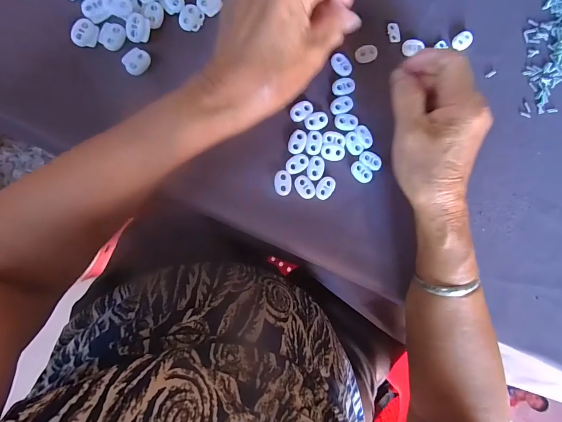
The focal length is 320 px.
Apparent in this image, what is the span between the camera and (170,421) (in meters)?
0.175

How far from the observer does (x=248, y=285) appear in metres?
0.320

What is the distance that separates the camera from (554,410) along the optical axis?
75.1 centimetres

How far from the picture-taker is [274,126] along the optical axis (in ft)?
0.966

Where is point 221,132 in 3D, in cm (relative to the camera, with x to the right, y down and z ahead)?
(-3.9, -5.2, 21.2)

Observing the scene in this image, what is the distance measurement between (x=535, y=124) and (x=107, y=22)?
434mm

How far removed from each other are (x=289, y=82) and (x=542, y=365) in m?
0.409

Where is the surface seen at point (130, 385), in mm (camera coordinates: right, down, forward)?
(-89, 103, 191)

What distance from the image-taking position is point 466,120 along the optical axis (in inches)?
9.12

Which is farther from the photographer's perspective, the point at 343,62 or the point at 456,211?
the point at 343,62

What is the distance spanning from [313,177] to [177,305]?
0.566ft

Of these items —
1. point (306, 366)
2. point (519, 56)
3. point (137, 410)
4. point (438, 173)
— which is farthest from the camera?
point (519, 56)

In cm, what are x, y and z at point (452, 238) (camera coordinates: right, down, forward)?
(13.8, 2.2, 25.7)

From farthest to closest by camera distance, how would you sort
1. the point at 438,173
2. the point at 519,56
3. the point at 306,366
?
1. the point at 519,56
2. the point at 306,366
3. the point at 438,173

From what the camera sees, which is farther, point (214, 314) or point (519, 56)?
point (519, 56)

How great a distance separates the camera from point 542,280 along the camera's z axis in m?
0.347

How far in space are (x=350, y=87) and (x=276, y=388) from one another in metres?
0.270

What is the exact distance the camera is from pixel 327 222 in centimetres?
30.2

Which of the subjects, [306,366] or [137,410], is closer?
[137,410]

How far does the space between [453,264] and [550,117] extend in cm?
22.9

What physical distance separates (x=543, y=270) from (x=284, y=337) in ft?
0.954

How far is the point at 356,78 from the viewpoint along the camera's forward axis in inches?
12.12

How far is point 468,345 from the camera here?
276 mm
